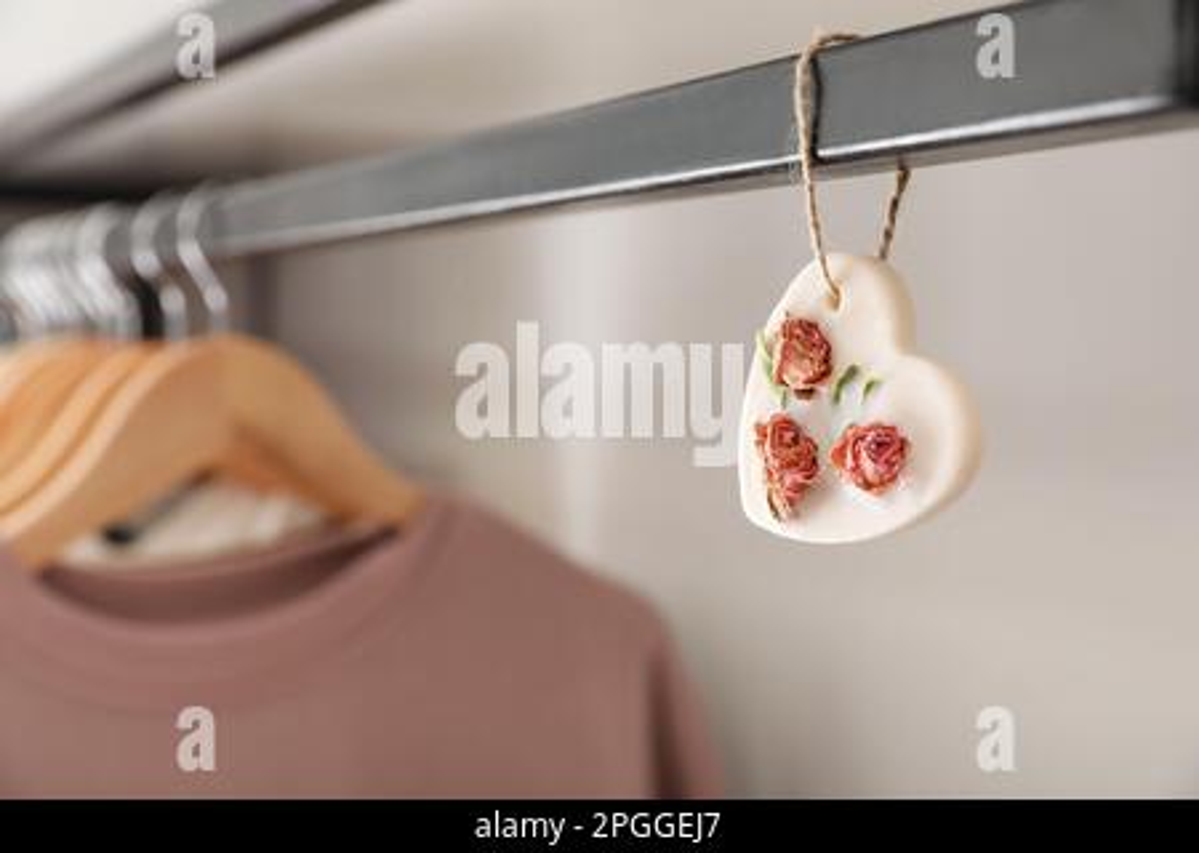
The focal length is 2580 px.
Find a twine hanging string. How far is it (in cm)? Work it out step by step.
Location: (811, 155)
Opposite edges: (808, 43), (840, 302)
Span in pixels = sqrt((840 - 808)^2 + (302 - 43)^2) = 261 px
Actual span: about 6.3 cm
Depth = focal length * actual span / span in pixels = 2580 * 6.3 / 261 = 62.3 cm
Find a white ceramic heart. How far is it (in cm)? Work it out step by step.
Location: (861, 401)
Opposite edges: (856, 257), (864, 537)
Span in pixels = sqrt((864 - 856)^2 + (537 - 257)^2) = 280 px
Actual span: about 6.8 cm
Depth = focal length * actual span / span in pixels = 2580 * 6.8 / 280 = 62.7 cm
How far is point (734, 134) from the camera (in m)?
0.656
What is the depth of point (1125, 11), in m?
0.550
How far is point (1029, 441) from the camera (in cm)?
91.7
